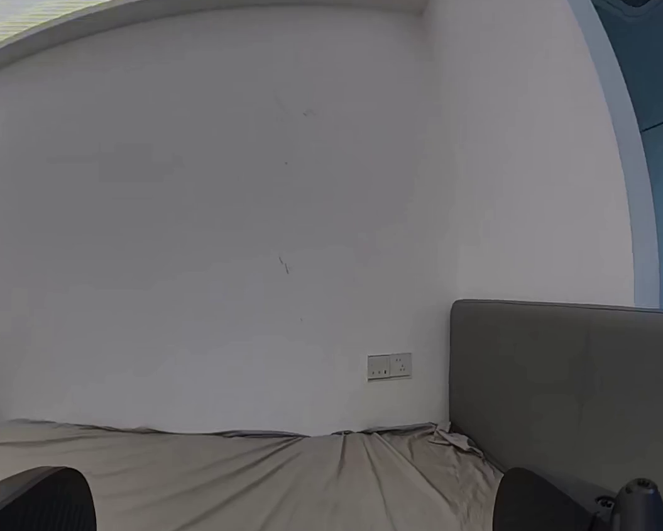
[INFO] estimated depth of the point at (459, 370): 50 in
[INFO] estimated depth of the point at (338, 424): 51 in
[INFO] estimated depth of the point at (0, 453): 30 in
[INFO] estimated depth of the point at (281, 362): 51 in
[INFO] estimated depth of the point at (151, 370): 48 in
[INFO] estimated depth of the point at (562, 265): 32 in
